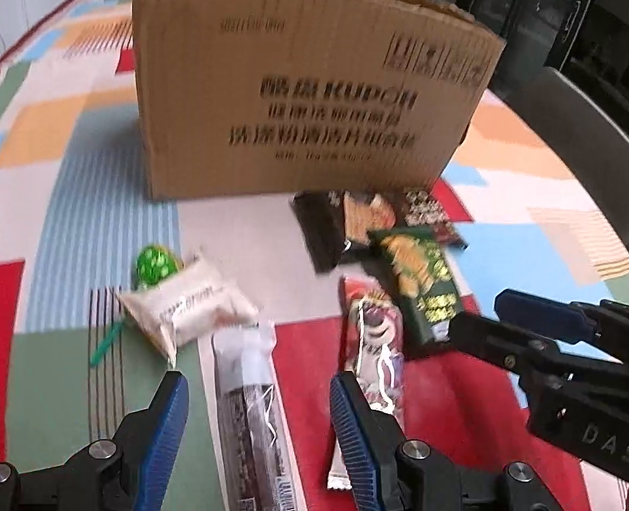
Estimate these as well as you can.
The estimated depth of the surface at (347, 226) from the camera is 24.0 centimeters.
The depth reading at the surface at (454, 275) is 25.7 centimeters.
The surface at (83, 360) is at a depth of 15.9 centimeters.
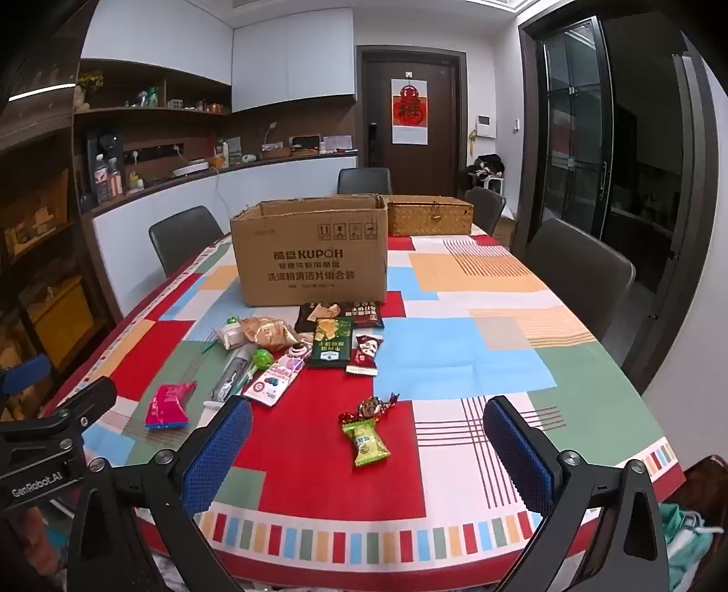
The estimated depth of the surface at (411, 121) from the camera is 212.6 centimeters.
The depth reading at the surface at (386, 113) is 208.9 centimeters.
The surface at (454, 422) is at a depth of 25.2 centimeters.
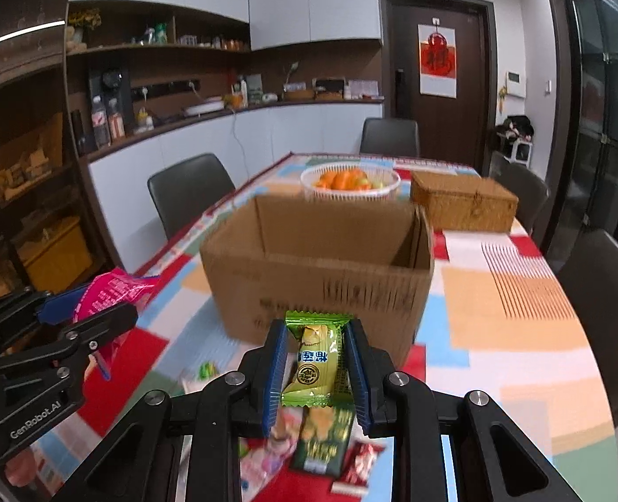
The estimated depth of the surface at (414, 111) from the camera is 203.9 centimeters.
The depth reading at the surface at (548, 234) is 139.7 centimeters.
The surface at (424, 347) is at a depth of 31.5 centimeters.
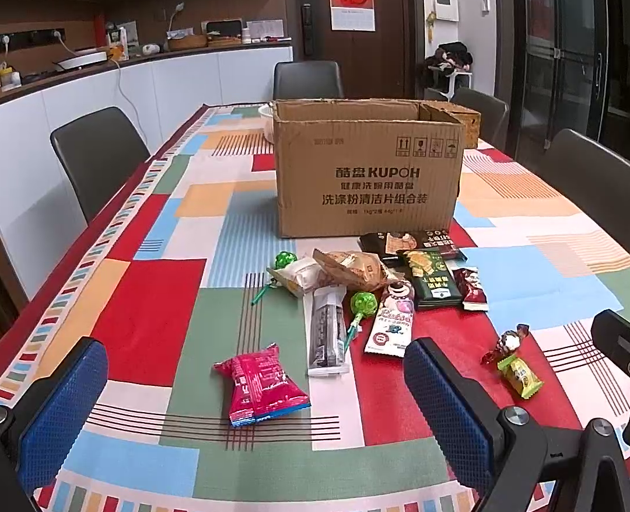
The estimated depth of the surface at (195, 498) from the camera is 18.6 centimeters.
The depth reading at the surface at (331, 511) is 18.6 centimeters.
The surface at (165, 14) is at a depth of 188.1 centimeters.
